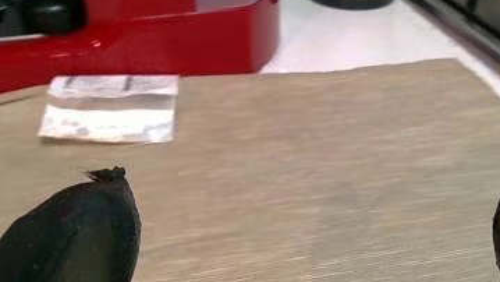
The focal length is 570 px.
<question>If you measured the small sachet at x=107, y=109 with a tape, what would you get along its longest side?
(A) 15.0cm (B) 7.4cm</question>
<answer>B</answer>
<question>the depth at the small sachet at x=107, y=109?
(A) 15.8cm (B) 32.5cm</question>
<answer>B</answer>
